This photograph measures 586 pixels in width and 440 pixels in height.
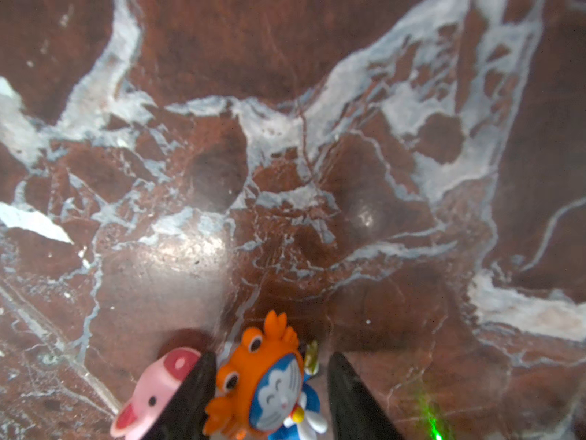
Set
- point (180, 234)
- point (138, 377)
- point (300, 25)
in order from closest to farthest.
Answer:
point (300, 25)
point (180, 234)
point (138, 377)

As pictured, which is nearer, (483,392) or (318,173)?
(318,173)

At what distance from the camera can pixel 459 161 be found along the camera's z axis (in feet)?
0.256

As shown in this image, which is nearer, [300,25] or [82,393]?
[300,25]

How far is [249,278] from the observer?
0.300ft

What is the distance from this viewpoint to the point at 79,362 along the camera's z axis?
0.352 feet

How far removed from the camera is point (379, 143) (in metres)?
0.075

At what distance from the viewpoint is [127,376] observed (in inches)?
4.37

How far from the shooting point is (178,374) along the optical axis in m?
0.089

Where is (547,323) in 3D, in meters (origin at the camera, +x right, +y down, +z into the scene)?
(0.093, 0.036, 0.101)

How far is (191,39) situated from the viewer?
6.4 cm

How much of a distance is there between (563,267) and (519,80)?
6.2 cm

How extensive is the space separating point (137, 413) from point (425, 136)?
130 mm

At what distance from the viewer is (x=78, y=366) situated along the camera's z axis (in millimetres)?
108

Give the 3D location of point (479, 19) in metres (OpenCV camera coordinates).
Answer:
(0.045, -0.046, 0.065)

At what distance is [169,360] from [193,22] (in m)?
0.108

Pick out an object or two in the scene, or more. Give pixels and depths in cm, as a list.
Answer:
- orange-hatted figurine (269,384): 7.9 cm
- pink pig (158,389): 8.6 cm

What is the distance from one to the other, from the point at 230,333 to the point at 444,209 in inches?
3.51
